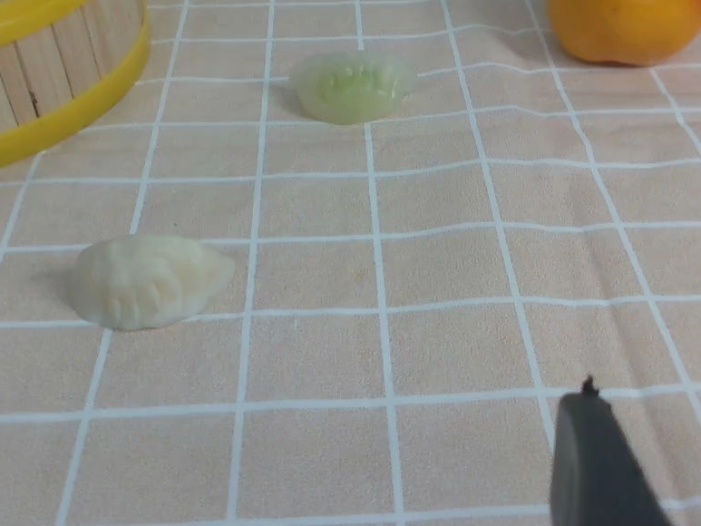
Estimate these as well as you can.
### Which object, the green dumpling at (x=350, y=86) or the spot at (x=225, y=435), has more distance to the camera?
the green dumpling at (x=350, y=86)

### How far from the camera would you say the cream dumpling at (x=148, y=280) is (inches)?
11.2 inches

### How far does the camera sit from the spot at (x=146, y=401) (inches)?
10.5 inches

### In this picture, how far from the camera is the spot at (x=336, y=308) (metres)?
0.294 metres

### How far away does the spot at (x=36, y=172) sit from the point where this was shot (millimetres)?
354 millimetres

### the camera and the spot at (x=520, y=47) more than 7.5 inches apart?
yep

